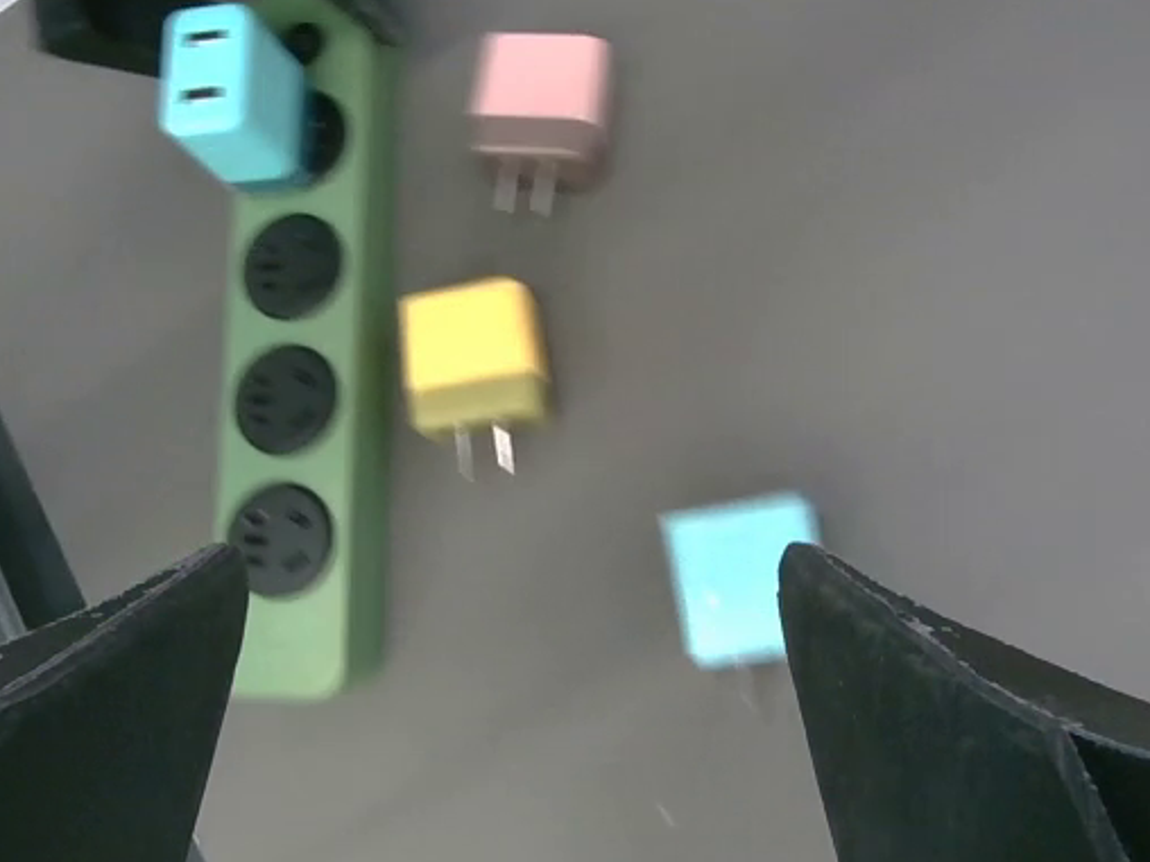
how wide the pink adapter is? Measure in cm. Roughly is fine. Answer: 4
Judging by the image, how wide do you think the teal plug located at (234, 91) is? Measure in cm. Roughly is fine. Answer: 5
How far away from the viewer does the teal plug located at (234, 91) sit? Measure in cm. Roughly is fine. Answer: 26
